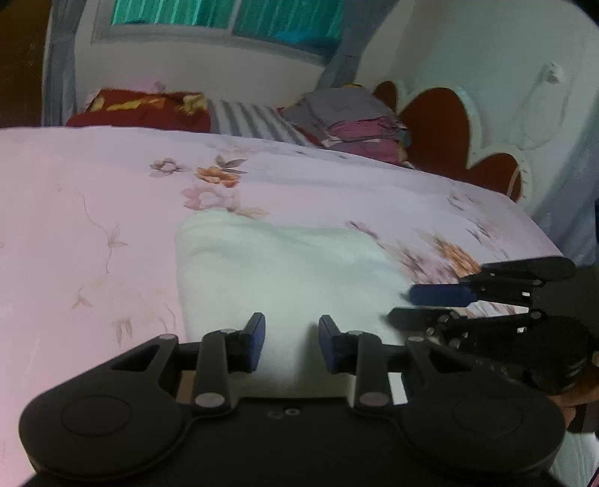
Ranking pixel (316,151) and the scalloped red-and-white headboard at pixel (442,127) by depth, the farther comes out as the scalloped red-and-white headboard at pixel (442,127).
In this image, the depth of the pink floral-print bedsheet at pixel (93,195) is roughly 0.2m.
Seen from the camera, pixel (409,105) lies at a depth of 1.5m.
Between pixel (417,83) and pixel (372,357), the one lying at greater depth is pixel (417,83).
